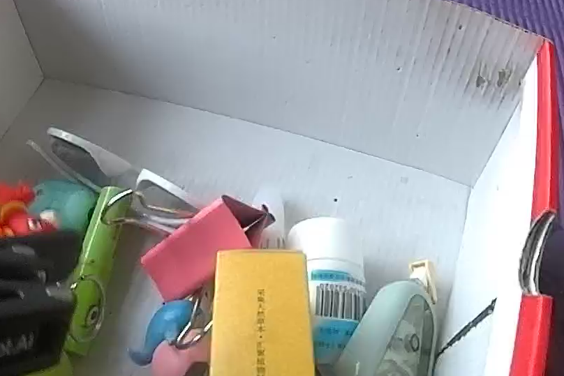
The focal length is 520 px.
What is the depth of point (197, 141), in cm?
28.2
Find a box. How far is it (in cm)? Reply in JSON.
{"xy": [261, 8], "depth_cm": 21.5}
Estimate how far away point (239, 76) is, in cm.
25.7
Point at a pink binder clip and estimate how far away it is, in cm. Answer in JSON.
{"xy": [198, 237], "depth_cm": 20.3}
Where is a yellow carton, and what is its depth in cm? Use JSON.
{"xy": [261, 335], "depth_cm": 13.7}
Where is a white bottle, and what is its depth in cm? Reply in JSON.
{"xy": [331, 266], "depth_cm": 21.1}
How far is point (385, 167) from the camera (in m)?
0.272
